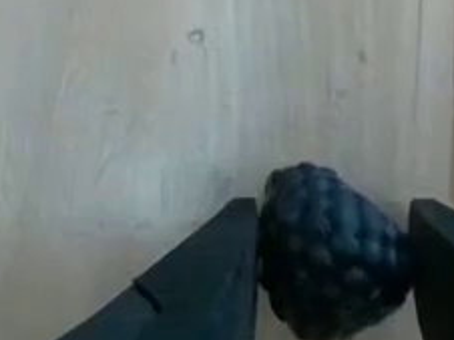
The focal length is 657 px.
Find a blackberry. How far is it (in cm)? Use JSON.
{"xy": [328, 250], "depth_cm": 9.7}
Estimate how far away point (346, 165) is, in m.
0.11
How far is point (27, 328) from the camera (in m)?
0.11
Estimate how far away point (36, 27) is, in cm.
11.1
